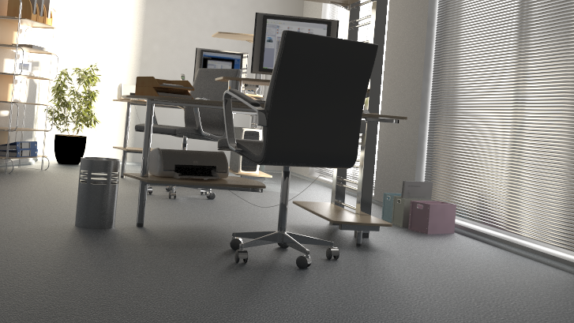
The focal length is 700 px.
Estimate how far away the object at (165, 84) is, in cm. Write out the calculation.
Opposite edges: (135, 85), (191, 85)
Real span ≈ 33.1 cm
Span in the image = 191 − 135 = 56 px
Depth = focal length × real span / span in the image = 700 × 33.1 / 56 = 413.8 cm
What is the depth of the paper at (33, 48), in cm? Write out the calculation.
Opposite edges: (11, 46), (49, 51)
Real span ≈ 36.5 cm
Span in the image = √((49 − 11)² + (51 − 46)²) = 38 px
Depth = focal length × real span / span in the image = 700 × 36.5 / 38 = 672.4 cm
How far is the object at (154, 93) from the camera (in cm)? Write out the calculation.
Opposite edges: (135, 89), (190, 93)
Real span ≈ 32.2 cm
Span in the image = √((190 − 135)² + (93 − 89)²) = 55 px
Depth = focal length × real span / span in the image = 700 × 32.2 / 55 = 409.8 cm
